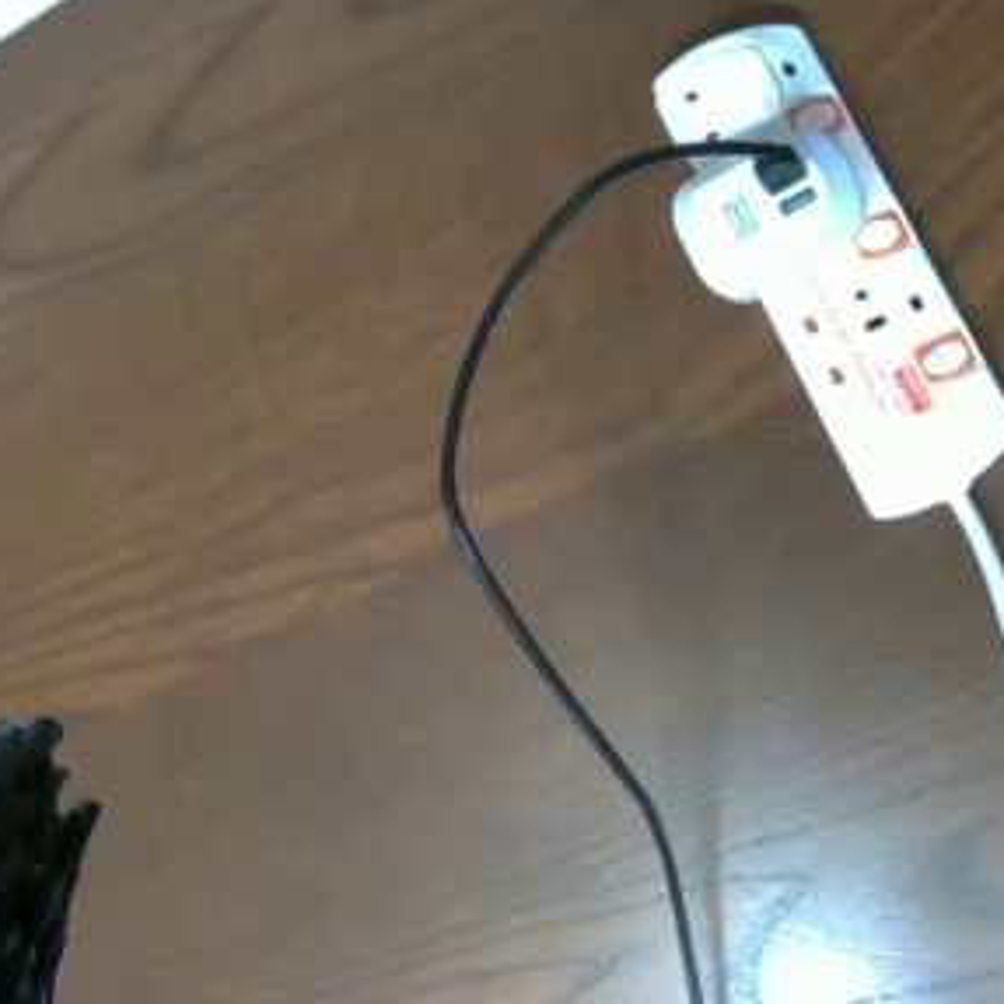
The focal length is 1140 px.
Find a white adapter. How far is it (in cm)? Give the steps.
Location: (799, 239)
Opposite edges: (696, 51), (944, 501)
Size in pixels = √((944 − 696)² + (501 − 51)²) = 514 px
Real size ≈ 20.5 cm
Depth = focal length × real size ÷ size in pixels = 1140 × 20.5 ÷ 514 = 45.5 cm
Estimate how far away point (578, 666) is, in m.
0.488
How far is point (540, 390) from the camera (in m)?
0.504
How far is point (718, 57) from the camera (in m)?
0.463
